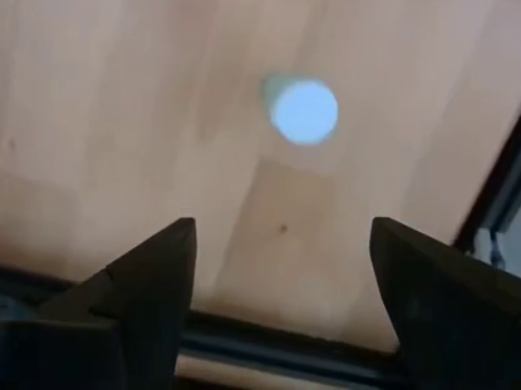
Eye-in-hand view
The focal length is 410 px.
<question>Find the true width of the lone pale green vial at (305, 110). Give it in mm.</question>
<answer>29</answer>
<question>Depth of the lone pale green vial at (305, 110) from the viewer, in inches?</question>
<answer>6.7</answer>
